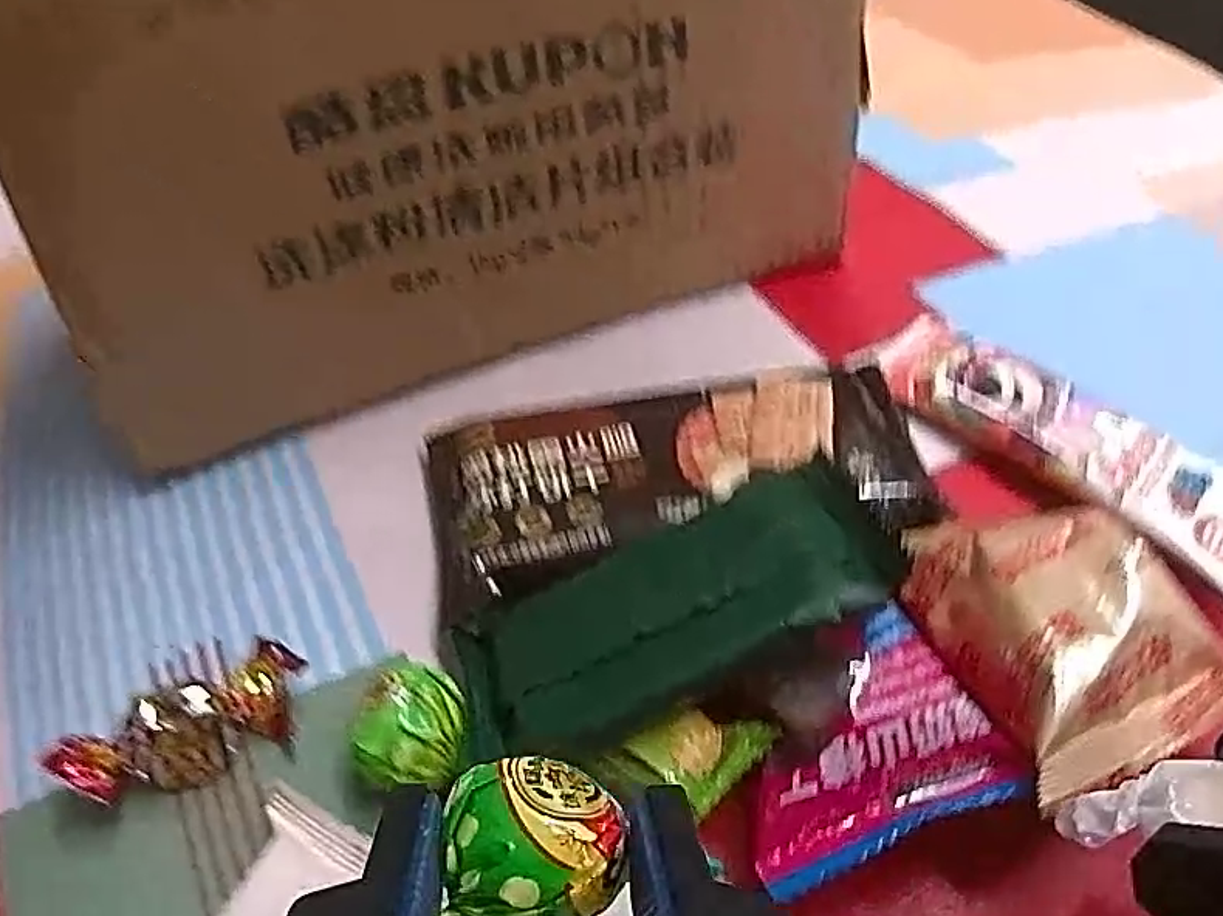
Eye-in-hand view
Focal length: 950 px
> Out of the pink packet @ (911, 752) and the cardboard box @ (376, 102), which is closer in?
The pink packet.
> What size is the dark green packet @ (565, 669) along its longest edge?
8.7 centimetres.
